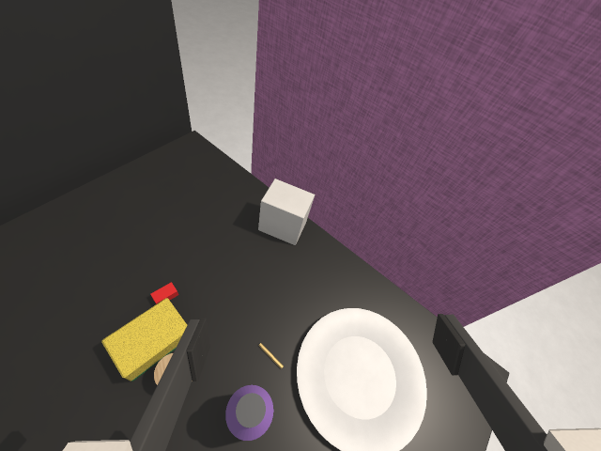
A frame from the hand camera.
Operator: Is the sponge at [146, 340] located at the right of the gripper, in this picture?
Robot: No
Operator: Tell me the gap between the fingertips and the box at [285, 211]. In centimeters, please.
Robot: 36.5cm
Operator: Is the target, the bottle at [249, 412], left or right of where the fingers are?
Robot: Left
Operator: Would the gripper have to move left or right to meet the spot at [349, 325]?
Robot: Right
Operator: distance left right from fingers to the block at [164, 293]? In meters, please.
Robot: 0.205m left
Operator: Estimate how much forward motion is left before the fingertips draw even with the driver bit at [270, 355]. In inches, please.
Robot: 9.1in
